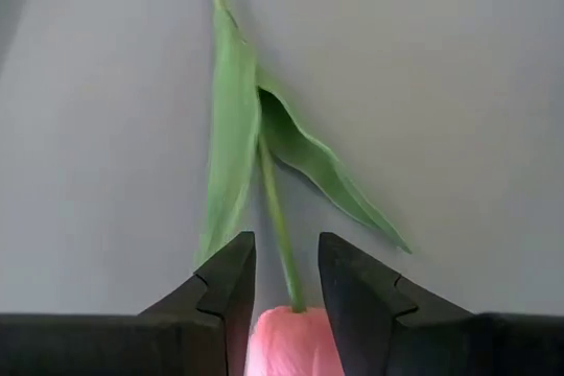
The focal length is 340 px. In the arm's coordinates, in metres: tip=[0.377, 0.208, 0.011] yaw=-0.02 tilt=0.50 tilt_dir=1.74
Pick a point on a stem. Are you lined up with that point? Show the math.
Stem: pixel (294, 283)
Where the gripper would land: (292, 249)
Offset right in the picture ≈ 0.000 m
Offset up in the picture ≈ -0.011 m
Picture right, in the arm's axes = (cos(yaw), sin(yaw)) = (cos(-0.02), sin(-0.02)) = (1.000, -0.020)
Picture up, in the arm's axes = (-sin(yaw), cos(yaw)) = (0.020, 1.000)
Move = offset right × picture right + offset up × picture up = 0.000 × (1.000, -0.020) + (-0.011) × (0.020, 1.000) = (0.000, -0.011) m
Target = tip + move = (0.377, 0.208) + (0.000, -0.011) = (0.377, 0.197) m
Distance to move = √(0.000² + (-0.011)²) = 0.011 m
Lined up (within 0.02 m)? 0.011 < 0.02, so yes
